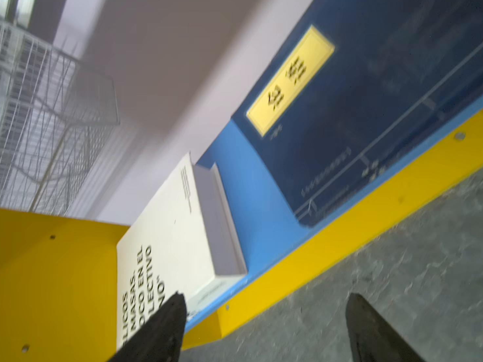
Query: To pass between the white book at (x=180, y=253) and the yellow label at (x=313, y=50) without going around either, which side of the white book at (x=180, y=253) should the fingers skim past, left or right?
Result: right
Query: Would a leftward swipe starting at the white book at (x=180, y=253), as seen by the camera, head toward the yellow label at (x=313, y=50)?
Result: no
